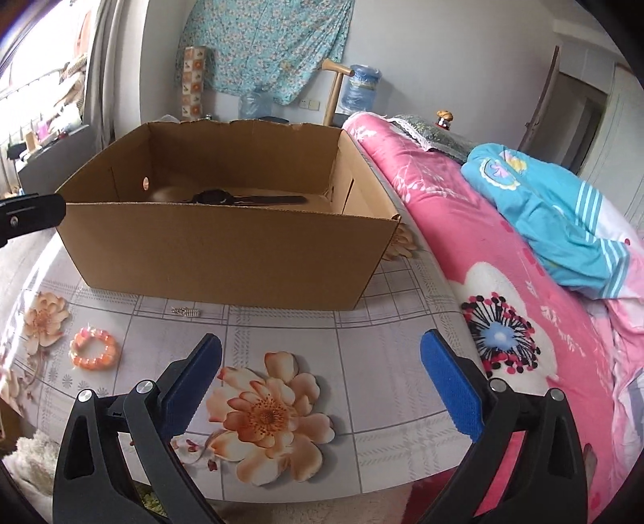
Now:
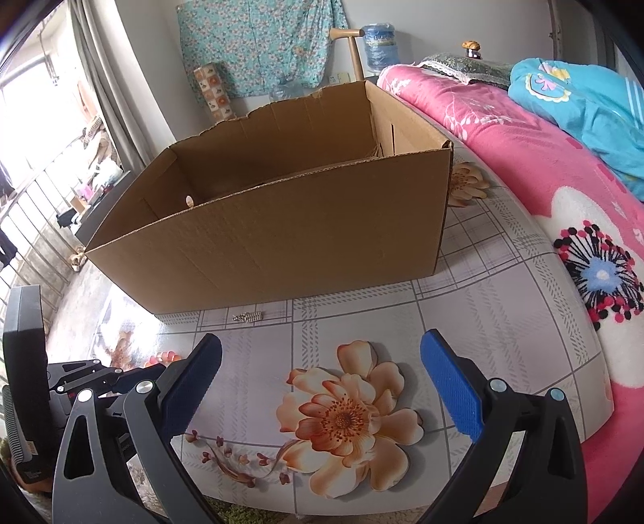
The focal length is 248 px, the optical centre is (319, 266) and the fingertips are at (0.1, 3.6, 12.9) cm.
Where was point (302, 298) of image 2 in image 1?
[238, 305]
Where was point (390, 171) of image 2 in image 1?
[345, 227]
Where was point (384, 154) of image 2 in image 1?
[334, 198]
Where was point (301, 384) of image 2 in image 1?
[230, 380]
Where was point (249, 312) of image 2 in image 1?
[188, 308]
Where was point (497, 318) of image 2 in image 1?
[402, 354]
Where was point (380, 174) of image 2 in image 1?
[336, 226]
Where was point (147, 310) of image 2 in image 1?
[84, 281]
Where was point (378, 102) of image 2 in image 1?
[348, 154]
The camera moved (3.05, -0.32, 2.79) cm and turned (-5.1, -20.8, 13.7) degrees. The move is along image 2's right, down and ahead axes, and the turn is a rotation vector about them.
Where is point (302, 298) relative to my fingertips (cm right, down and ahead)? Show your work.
Match in image 1: (238, 305)
Lens distortion: too large to triangulate
Depth by eye ≈ 20.8 cm
Right of the camera = (x − centre x) × depth ÷ focal length = (302 − 319) × 20.8 ÷ 248 = -1.4 cm
Down from the camera = (y − centre y) × depth ÷ focal length = (298 − 266) × 20.8 ÷ 248 = 2.7 cm
From the fingertips = (right, down, depth) − fingertips = (-1.4, 2.7, 20.8) − (0.1, 3.6, 12.9) = (-1.5, -0.9, 7.9) cm
Between the fingers? no
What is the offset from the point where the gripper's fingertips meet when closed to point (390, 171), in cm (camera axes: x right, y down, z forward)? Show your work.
Match in image 1: (345, 227)
Lens distortion: too large to triangulate
Depth by eye ≈ 11.2 cm
Right of the camera ≈ 3.5 cm
Down from the camera ≈ -4.6 cm
From the fingertips = (right, down, depth) − fingertips = (3.5, -4.6, 11.2) − (0.1, 3.6, 12.9) = (3.4, -8.2, -1.7) cm
Between the fingers? no
